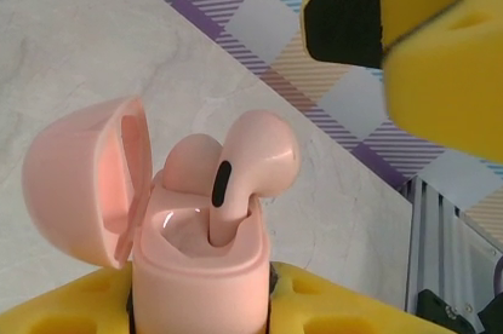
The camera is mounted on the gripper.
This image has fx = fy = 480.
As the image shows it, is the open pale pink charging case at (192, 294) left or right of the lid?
Right
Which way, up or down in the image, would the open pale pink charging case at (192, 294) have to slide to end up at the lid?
Up
